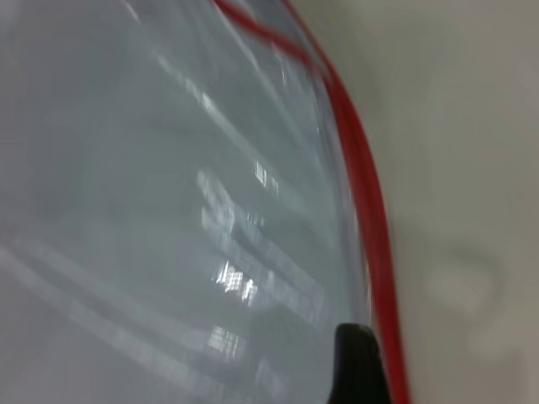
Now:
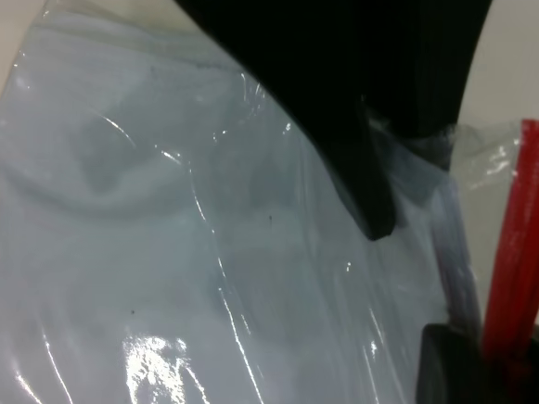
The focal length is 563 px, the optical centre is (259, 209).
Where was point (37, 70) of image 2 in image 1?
out of view
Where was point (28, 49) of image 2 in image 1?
out of view
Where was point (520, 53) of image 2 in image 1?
out of view
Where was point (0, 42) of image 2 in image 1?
out of view
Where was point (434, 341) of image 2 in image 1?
on the gripper
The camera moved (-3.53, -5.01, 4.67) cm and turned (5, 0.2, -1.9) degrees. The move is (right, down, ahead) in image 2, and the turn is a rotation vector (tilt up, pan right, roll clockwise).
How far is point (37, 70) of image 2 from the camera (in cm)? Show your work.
Match in image 1: out of view, so can't triangulate
Depth ≈ 24.3 cm
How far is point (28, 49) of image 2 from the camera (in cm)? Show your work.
Match in image 1: out of view, so can't triangulate
Depth ≈ 24.5 cm
